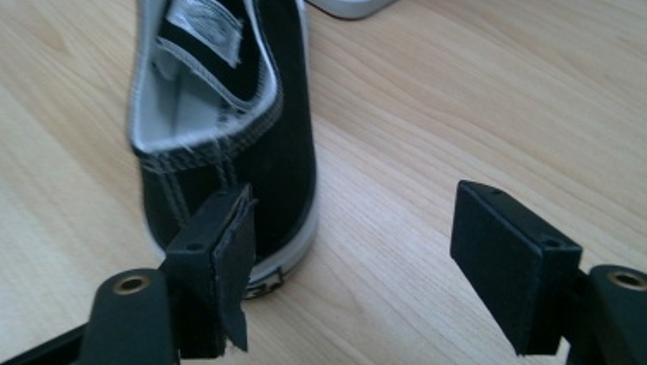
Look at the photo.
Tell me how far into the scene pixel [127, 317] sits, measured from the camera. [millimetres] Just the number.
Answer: 57
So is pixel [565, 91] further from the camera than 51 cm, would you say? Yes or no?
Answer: No
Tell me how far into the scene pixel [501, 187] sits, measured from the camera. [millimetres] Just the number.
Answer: 192
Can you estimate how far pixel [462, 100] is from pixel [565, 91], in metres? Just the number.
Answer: 0.068
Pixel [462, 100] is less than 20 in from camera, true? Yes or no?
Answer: Yes
